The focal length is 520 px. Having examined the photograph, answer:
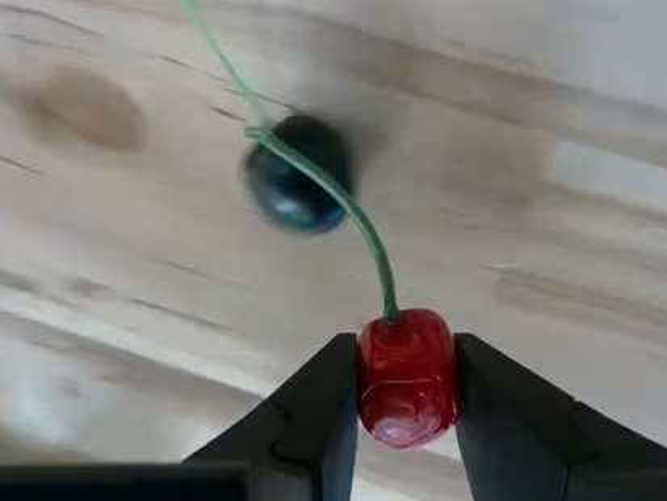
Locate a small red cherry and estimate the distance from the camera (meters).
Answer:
(407, 377), 0.089 meters

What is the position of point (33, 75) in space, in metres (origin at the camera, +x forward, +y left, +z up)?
(0.134, 0.074, 0.043)

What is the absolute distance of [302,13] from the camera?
0.114 meters

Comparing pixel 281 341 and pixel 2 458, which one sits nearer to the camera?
pixel 281 341

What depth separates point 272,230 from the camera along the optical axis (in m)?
0.131

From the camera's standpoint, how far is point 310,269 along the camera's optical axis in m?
0.131

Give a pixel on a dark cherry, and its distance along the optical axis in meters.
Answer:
(293, 197), 0.116 meters

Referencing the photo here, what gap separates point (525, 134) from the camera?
10.9cm

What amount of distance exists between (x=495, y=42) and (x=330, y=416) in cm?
8.1

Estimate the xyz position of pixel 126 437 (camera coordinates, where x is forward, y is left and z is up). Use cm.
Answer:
(16.4, 6.4, -5.8)

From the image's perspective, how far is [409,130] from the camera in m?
0.115

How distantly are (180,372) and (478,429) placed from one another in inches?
3.77

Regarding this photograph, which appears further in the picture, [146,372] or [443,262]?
[146,372]

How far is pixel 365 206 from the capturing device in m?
0.123

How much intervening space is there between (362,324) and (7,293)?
0.106m

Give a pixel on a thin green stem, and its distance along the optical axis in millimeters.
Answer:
(370,233), 106 millimeters

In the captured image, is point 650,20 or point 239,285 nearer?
point 650,20

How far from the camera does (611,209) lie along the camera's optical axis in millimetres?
109

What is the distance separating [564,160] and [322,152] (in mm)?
52

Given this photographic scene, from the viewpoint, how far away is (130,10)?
12.3cm
